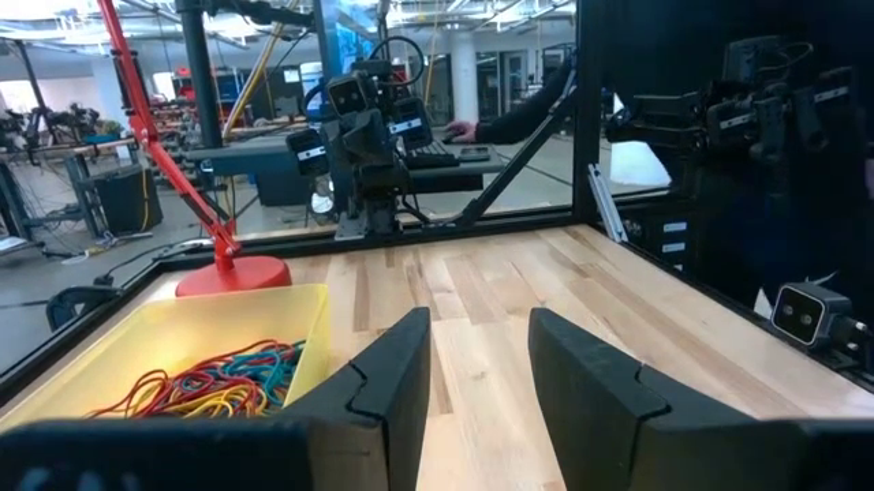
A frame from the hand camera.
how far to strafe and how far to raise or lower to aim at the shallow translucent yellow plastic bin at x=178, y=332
Left by 10 inches, then down by 6 inches

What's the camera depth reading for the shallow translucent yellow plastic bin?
About 15 inches

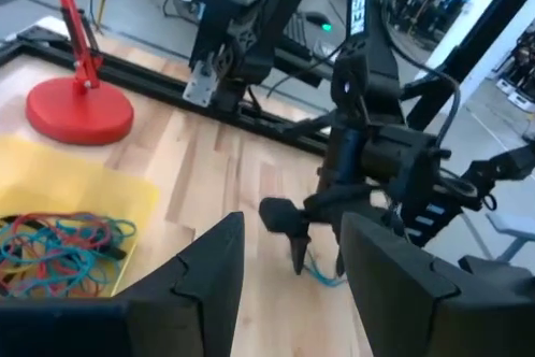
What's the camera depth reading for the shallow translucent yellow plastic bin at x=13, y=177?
About 16 inches

